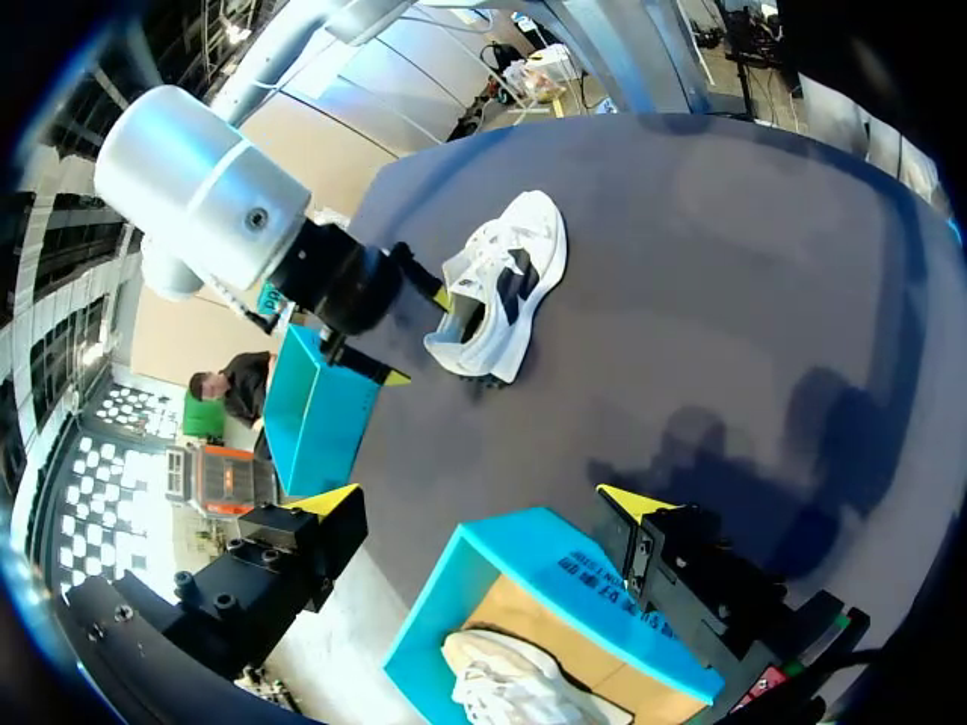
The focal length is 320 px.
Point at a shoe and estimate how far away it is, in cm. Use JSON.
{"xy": [511, 263], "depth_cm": 37.2}
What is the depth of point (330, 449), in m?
0.59
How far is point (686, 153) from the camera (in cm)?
30.9
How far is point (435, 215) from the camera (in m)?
0.65
